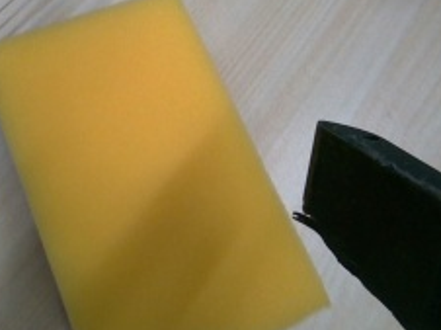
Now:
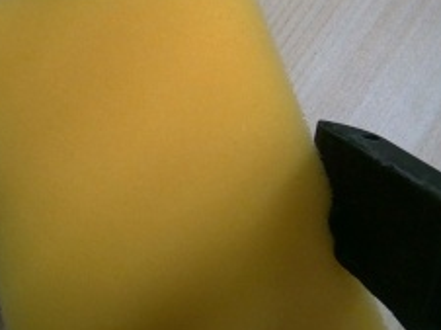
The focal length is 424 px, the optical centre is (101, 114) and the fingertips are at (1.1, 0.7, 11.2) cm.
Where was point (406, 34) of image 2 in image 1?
[320, 78]
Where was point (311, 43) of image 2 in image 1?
[252, 82]
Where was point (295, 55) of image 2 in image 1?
[240, 90]
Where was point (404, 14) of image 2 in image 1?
[319, 64]
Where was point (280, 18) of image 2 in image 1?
[230, 63]
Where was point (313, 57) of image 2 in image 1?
[253, 92]
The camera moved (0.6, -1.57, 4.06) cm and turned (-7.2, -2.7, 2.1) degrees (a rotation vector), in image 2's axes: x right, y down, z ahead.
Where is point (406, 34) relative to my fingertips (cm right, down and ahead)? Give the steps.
In image 1: (320, 78)
Lens distortion: small
With the camera's turn undone = (320, 78) rotated by (7.2, 2.7, -2.1) degrees = (348, 13)
Shift in x = 348 - 406 = -58 px
Pixels from centre = 348 - 101 = 247 px
Depth = (focal length * move right - pixels from centre * move ahead) / shift = (424 * 0.6 - 247 * 4.06) / (-58) = (254.4 - 1002.82) / (-58) = -748.42 / (-58) = 12.9 cm
Right of the camera = (x - centre x) * depth / focal length = (406 - 101) * 12.9 / 424 = 9.3 cm
Down from the camera = (y - centre y) * depth / focal length = (34 - 114) * 12.9 / 424 = -2.4 cm
From the fingertips = (right, down, depth) - fingertips = (9.3, -2.4, 12.9) - (1.1, 0.7, 11.2) = (8.2, -3.1, 1.7) cm
Would closing now pinch that exact spot? no
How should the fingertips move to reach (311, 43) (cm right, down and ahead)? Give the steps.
In image 1: (252, 82)
Lens distortion: small
With the camera's turn undone = (252, 82) rotated by (7.2, 2.7, -2.1) degrees = (276, 20)
Shift in x = 276 - 311 = -35 px
Pixels from centre = 276 - 101 = 175 px
Depth = (focal length * move right - pixels from centre * move ahead) / shift = (424 * 0.6 - 175 * 4.06) / (-35) = (254.4 - 710.5) / (-35) = -456.1 / (-35) = 13.0 cm
Right of the camera = (x - centre x) * depth / focal length = (311 - 101) * 13.0 / 424 = 6.4 cm
Down from the camera = (y - centre y) * depth / focal length = (43 - 114) * 13.0 / 424 = -2.2 cm
From the fingertips = (right, down, depth) - fingertips = (6.4, -2.2, 13.0) - (1.1, 0.7, 11.2) = (5.3, -2.9, 1.8) cm
Would closing now pinch that exact spot? no
